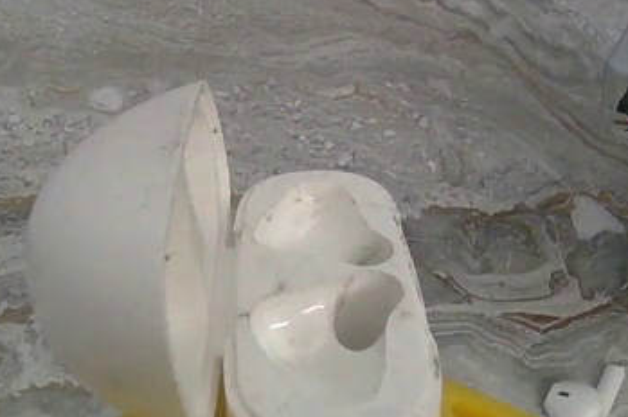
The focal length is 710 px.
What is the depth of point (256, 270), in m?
0.08
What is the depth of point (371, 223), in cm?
8.4
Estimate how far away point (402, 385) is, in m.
0.06
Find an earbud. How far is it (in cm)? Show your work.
Location: (580, 408)
Edge pixels: (562, 381), (610, 406)
Apparent span = √((610 − 562)² + (406 − 381)²) = 54 px
Real span ≈ 1.6 cm
Distance from the camera = focal length × real span ÷ apparent span = 710 × 1.6 ÷ 54 = 21.0 cm
